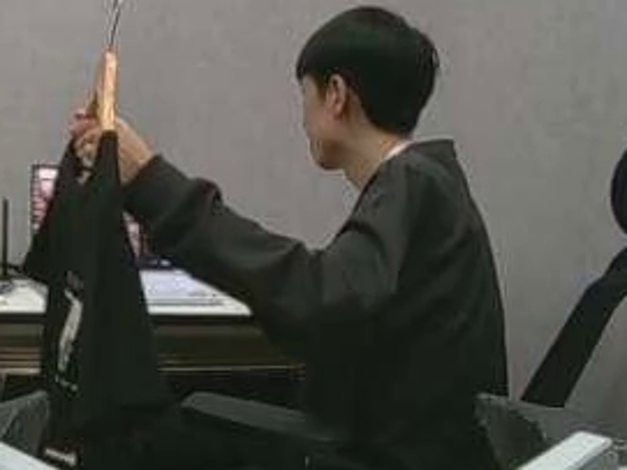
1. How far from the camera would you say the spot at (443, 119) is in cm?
219 cm
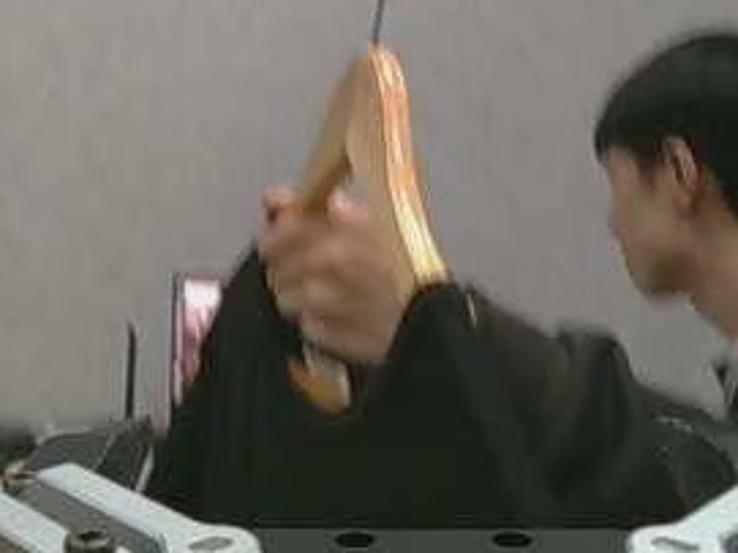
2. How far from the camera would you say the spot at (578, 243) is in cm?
193 cm
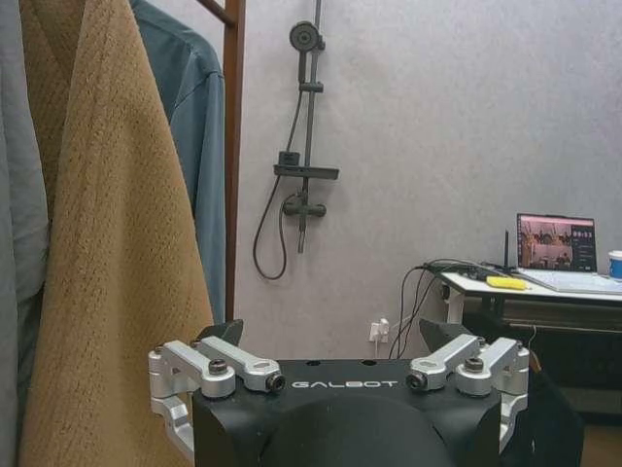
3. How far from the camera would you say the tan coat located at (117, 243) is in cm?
29 cm
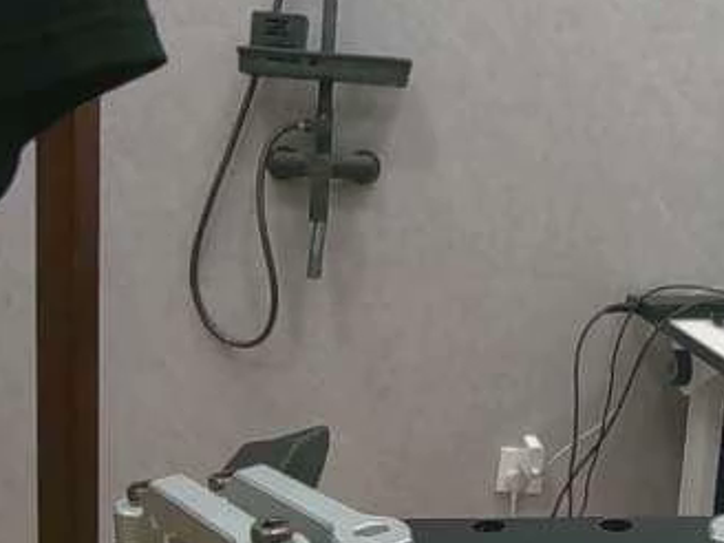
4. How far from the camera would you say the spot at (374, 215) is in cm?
157 cm
